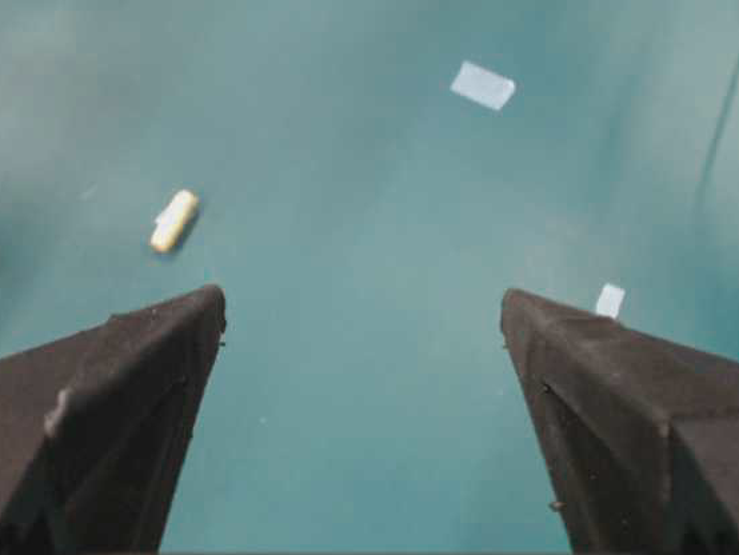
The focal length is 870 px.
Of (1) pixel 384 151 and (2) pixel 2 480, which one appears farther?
(1) pixel 384 151

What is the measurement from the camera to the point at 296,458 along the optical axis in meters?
0.330

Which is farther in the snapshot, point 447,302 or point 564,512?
point 447,302

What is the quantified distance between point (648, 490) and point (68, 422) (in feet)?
0.207

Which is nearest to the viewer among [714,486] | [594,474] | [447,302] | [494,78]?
[714,486]

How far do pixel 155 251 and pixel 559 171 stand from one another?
186mm

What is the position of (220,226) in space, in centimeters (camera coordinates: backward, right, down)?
(-35.0, -6.0, -2.1)

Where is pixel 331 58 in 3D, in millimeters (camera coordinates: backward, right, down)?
(-386, -17, -98)

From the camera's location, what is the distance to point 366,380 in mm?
347

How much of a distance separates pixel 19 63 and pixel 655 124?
290mm

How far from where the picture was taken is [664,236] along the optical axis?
40.6 cm

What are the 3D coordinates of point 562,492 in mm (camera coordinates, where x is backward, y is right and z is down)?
(-126, 28, 31)

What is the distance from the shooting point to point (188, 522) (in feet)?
1.028

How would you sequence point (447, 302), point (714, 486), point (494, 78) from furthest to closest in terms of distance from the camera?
point (494, 78) > point (447, 302) > point (714, 486)

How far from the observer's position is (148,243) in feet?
1.116

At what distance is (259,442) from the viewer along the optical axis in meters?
0.329

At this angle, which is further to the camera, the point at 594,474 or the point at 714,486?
the point at 594,474

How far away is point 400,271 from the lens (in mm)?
365

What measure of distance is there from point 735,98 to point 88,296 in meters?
0.329

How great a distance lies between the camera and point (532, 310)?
136mm

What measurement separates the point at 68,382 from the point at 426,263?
276mm

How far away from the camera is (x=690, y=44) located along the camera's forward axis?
0.444 meters
